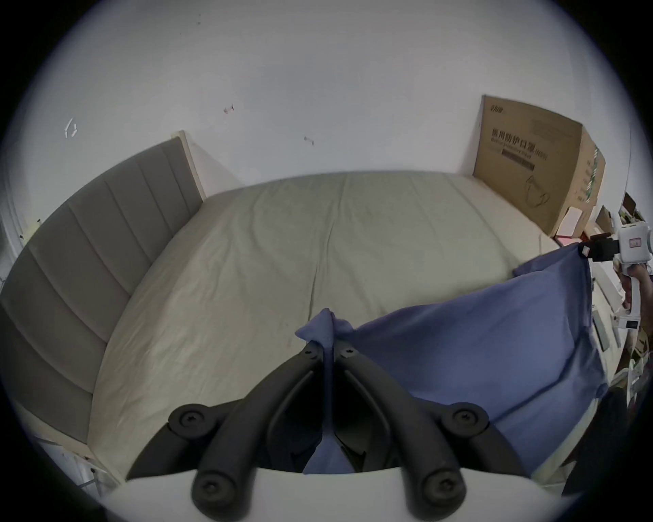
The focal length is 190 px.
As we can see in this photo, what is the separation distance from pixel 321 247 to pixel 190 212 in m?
0.68

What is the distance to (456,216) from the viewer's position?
50.7 cm

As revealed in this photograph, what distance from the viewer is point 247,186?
33.52 inches

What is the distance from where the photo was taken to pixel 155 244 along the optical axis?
0.51 metres

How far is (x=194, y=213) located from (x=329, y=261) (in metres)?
0.73

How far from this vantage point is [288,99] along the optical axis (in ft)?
2.01

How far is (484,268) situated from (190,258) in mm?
768

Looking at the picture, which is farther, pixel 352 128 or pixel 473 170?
pixel 473 170

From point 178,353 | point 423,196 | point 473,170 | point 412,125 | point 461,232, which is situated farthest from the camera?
point 473,170

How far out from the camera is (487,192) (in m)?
0.66

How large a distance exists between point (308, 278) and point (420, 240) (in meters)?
0.28

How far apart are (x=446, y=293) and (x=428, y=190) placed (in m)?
0.51

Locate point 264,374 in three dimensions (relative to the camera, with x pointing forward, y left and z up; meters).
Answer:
(0.246, 0.092, -0.167)

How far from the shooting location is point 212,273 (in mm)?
413

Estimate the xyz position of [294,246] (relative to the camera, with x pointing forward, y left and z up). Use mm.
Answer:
(456, 77, 37)

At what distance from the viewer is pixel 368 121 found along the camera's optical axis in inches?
27.39

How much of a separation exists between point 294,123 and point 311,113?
0.284ft

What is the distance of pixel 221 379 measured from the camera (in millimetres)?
237

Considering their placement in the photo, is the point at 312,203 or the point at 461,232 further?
the point at 312,203

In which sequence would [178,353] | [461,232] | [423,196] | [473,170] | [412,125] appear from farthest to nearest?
1. [473,170]
2. [412,125]
3. [423,196]
4. [461,232]
5. [178,353]

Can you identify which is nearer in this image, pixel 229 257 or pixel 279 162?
pixel 229 257

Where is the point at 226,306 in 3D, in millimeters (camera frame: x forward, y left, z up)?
(341, 196, -88)

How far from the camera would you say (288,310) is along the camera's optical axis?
0.33 meters
